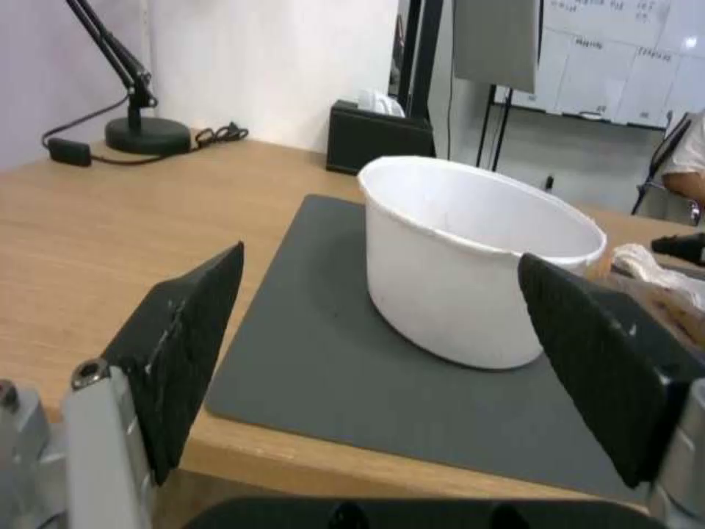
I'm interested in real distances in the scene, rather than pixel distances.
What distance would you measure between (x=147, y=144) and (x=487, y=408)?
63.8cm

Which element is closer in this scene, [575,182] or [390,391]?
[390,391]

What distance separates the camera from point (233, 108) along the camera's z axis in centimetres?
82.7

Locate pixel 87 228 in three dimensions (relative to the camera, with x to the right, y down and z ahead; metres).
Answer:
(-0.320, -0.032, 0.425)

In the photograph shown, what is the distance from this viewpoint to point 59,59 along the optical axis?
78.2 cm

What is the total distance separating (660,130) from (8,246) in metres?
3.542

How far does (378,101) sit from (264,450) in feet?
1.929

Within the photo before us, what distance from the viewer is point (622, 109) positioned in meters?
2.573

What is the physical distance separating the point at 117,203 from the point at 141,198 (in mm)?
32

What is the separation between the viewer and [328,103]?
0.803 metres

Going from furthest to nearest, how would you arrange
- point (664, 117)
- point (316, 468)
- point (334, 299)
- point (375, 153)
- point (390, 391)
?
point (664, 117), point (375, 153), point (334, 299), point (390, 391), point (316, 468)

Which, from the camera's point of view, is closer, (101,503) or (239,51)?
(101,503)

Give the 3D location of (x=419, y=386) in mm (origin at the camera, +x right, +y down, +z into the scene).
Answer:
(56, 78, 300)

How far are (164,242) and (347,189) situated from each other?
0.327 metres

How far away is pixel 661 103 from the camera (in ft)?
8.358

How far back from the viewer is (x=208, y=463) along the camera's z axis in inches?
9.31

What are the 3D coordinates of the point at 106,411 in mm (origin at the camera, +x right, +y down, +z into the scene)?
(-47, 21, 67)

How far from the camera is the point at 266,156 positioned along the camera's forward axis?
75.0 centimetres

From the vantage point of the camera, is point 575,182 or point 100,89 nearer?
point 100,89

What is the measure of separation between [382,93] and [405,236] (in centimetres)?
57.1

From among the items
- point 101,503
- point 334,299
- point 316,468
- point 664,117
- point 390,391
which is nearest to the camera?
point 101,503

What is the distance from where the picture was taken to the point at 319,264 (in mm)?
427

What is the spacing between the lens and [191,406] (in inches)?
3.64
